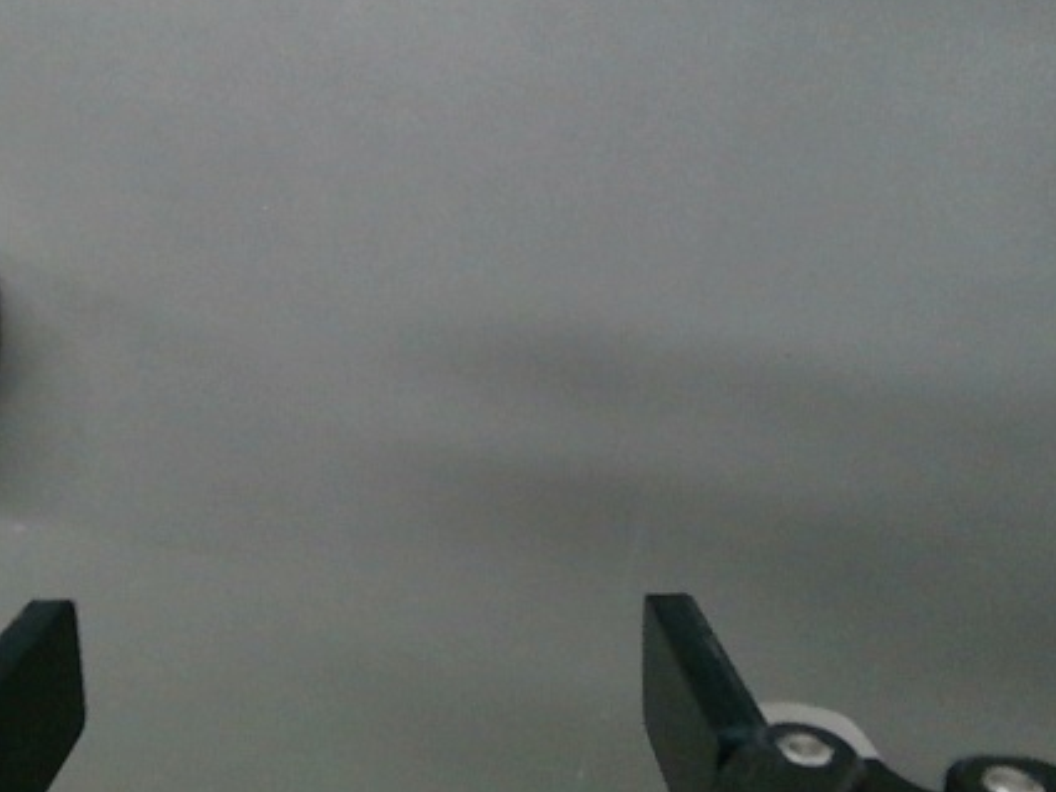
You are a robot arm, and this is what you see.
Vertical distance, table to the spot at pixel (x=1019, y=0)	0.0 cm.
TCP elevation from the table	39.5 cm.
